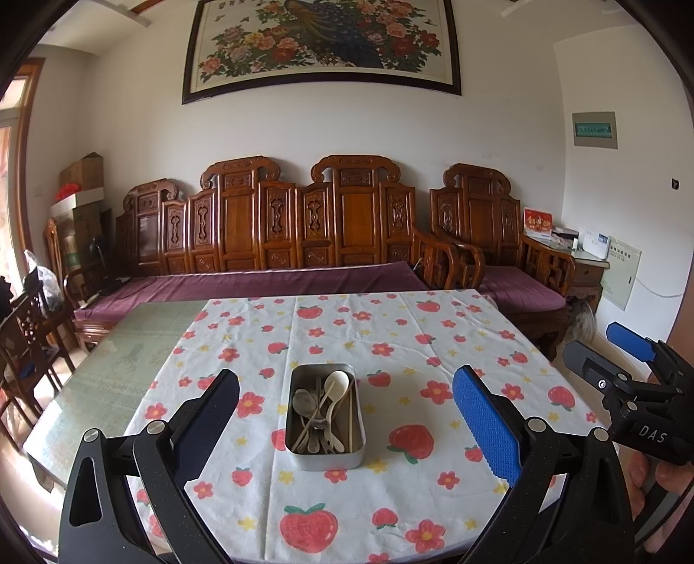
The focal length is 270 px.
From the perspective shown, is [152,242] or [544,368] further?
[152,242]

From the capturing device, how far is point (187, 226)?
1427 millimetres

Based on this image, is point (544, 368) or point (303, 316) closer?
point (544, 368)

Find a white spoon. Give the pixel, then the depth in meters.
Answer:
(336, 386), 0.504 meters

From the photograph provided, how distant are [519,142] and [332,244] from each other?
5.077 feet

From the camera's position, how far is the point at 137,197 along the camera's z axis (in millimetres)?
1338

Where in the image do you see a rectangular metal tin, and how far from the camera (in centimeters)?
(325, 456), 32.7 centimeters

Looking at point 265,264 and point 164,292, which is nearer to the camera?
point 164,292

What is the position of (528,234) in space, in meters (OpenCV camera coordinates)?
(1.293, -0.434, 1.537)

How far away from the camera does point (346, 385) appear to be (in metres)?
0.495

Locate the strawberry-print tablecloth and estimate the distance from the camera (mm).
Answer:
(391, 338), 687 mm

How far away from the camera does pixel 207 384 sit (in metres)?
0.514

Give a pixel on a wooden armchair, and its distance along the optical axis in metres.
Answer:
(499, 260), 1.561 metres

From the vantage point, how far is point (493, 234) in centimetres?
153.0

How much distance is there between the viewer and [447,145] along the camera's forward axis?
1404 mm

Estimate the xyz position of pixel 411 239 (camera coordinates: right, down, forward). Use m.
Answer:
(0.384, -0.328, 1.519)

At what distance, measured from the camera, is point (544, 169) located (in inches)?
57.04

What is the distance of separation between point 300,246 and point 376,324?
89.7cm

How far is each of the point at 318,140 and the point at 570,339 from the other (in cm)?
204.5

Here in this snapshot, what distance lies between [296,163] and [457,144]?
1.022 meters

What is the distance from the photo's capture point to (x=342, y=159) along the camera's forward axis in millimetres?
1392

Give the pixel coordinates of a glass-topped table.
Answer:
(122, 360)
